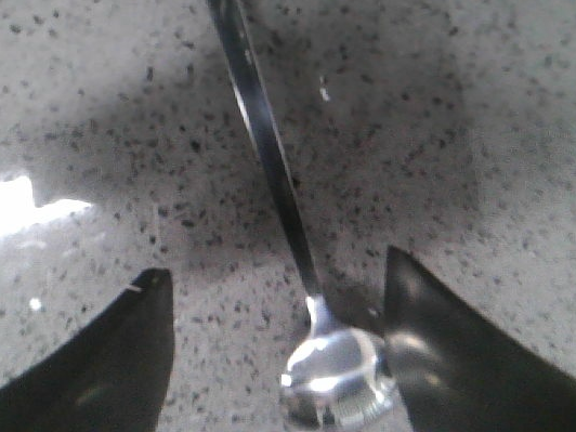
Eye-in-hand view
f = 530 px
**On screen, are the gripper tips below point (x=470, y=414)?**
no

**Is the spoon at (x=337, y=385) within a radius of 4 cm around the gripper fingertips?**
no

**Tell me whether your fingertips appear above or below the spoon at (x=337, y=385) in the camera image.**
above

